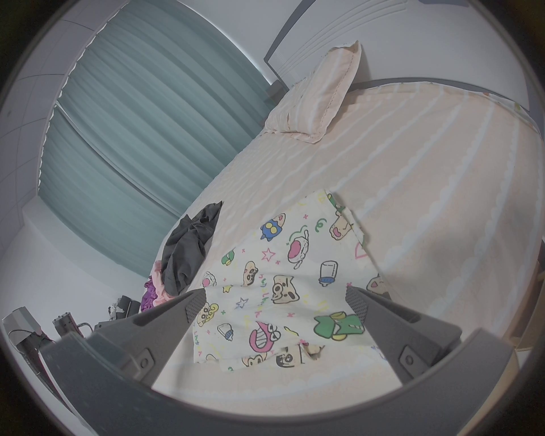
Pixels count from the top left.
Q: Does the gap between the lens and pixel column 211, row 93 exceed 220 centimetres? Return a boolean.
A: false
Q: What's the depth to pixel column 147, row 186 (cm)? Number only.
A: 132
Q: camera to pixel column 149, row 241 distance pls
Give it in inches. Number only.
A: 65
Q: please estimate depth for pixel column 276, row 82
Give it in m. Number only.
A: 1.00
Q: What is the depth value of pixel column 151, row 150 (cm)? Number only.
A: 116
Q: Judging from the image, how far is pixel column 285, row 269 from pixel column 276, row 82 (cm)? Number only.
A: 149
